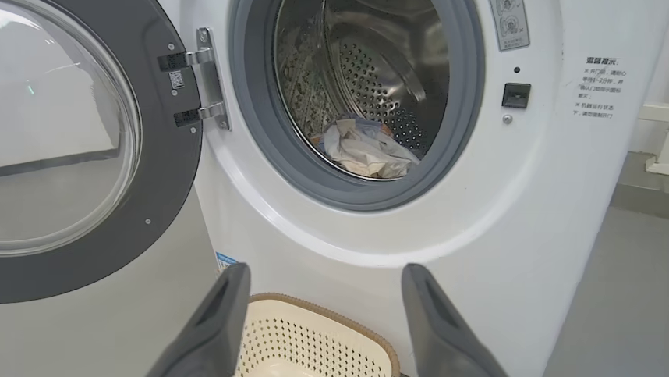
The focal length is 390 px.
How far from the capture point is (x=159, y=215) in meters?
0.530

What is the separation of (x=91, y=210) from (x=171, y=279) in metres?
0.423

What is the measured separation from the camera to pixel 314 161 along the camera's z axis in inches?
22.82

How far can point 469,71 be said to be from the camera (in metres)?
0.357

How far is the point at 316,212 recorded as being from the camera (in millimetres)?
544

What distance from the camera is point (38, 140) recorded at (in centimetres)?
38.5

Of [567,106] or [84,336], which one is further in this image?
[84,336]

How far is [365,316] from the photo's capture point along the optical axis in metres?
0.559

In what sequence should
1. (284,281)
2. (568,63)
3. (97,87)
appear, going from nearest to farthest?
(568,63) < (97,87) < (284,281)

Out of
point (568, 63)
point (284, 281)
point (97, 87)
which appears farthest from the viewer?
point (284, 281)

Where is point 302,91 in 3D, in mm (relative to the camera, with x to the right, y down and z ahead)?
(-62, -179, 720)

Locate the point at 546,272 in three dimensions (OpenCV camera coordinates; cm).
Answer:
(20.7, 8.3, 38.1)

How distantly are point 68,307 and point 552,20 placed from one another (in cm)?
95.6

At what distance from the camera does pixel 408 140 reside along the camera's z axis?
0.696 m

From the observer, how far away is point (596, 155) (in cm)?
31.7

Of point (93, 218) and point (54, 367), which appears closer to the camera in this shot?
point (93, 218)

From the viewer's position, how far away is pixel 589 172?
1.064 ft

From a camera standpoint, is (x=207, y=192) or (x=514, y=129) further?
(x=207, y=192)

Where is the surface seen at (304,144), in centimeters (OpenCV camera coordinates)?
(-4.7, -6.8, 58.9)

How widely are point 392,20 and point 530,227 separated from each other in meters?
0.474

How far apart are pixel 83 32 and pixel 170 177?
7.88 inches

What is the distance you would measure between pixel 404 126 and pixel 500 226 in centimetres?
39.5

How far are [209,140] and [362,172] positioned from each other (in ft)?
0.775
